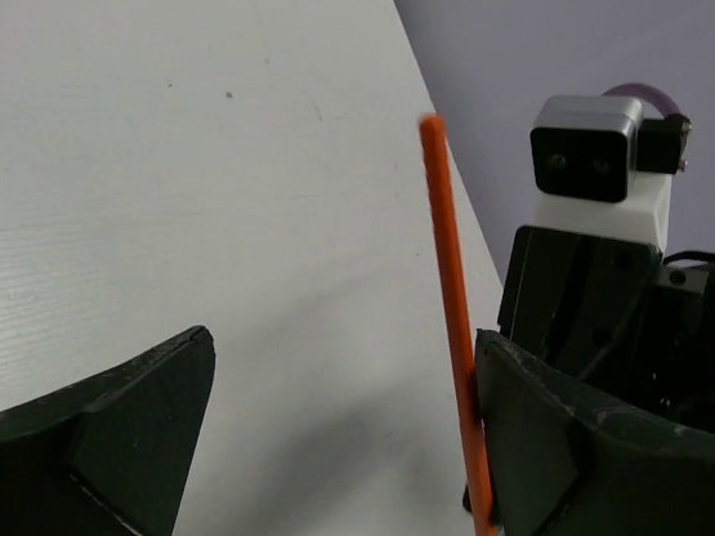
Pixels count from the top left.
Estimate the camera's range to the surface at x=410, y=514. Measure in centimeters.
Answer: The depth is 44.7 cm.
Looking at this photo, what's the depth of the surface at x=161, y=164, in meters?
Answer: Estimated at 0.356 m.
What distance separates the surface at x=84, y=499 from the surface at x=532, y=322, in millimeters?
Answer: Somewhere around 180 mm.
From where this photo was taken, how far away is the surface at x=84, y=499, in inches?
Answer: Its depth is about 3.1 in.
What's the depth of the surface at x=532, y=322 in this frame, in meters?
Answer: Around 0.214 m.
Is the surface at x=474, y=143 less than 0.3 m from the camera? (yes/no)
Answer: No
